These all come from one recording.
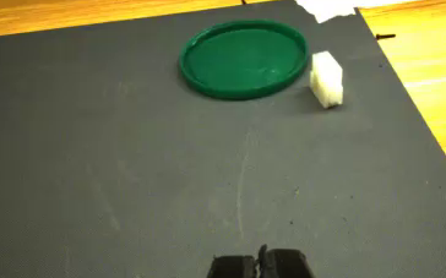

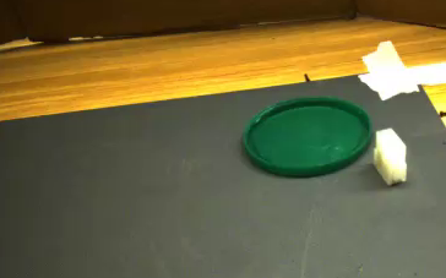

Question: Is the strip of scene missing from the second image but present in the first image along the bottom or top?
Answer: Bottom

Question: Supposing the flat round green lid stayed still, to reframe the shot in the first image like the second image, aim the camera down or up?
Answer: Up

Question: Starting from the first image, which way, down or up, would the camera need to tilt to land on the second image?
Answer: Up

